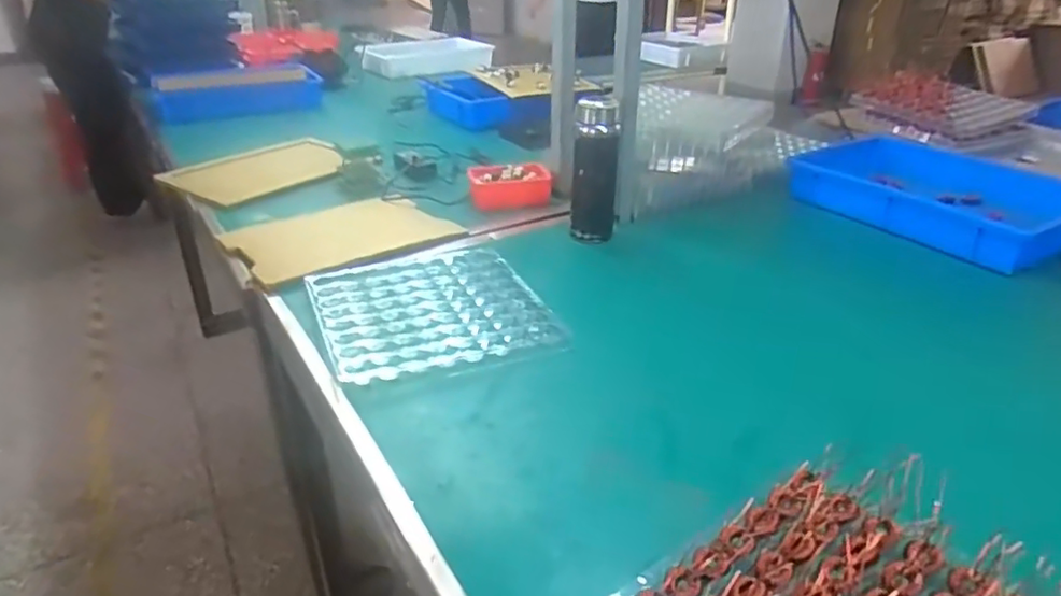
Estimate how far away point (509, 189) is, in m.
1.229
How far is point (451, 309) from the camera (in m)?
0.920
